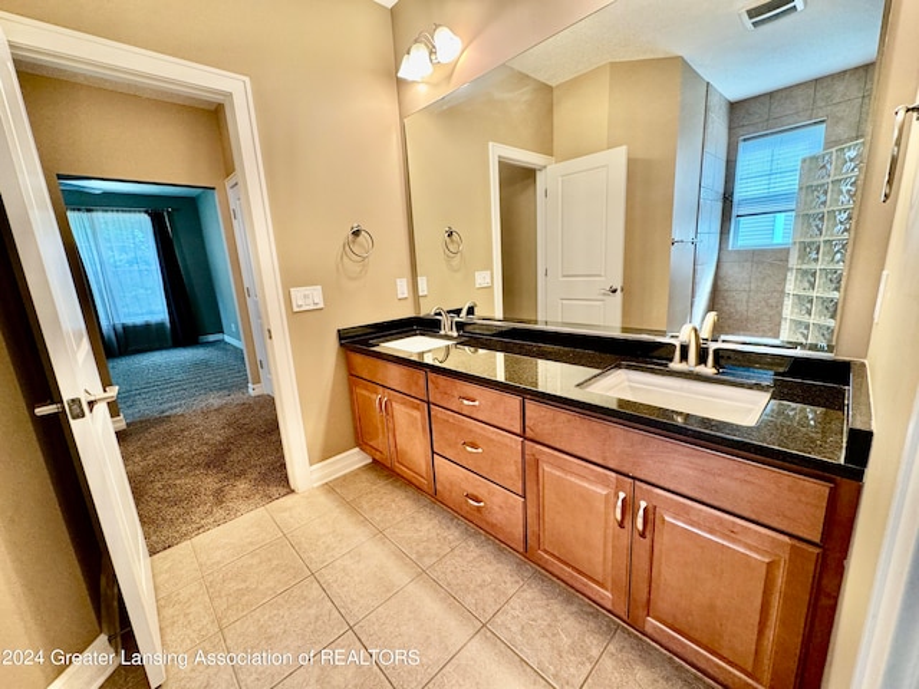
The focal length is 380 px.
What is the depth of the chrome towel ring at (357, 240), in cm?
221.9
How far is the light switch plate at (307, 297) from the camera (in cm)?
207.9
